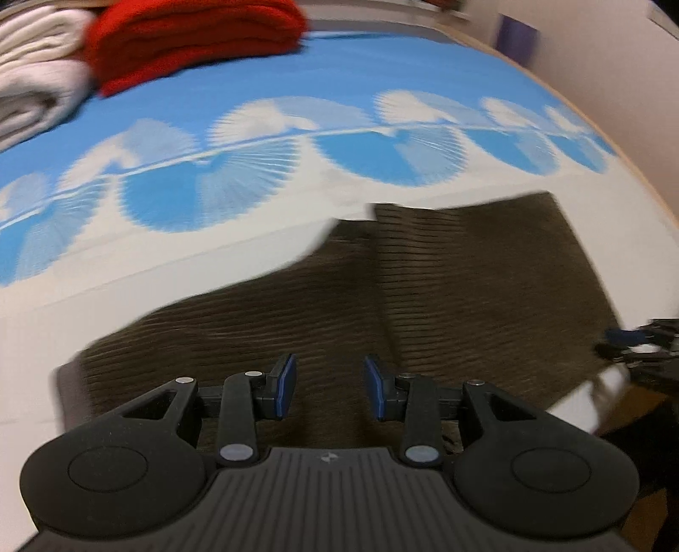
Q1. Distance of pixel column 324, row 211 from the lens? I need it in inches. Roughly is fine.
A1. Looks like 15in.

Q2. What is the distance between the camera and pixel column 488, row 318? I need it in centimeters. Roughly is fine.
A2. It's roughly 29cm from the lens.

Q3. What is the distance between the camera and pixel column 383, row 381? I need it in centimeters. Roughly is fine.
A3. About 11cm from the camera.

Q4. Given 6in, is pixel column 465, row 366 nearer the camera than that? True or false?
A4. False.

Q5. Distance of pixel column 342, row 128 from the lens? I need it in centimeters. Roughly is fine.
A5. Depth: 49cm.

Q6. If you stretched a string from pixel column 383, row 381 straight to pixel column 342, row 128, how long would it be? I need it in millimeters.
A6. roughly 488mm

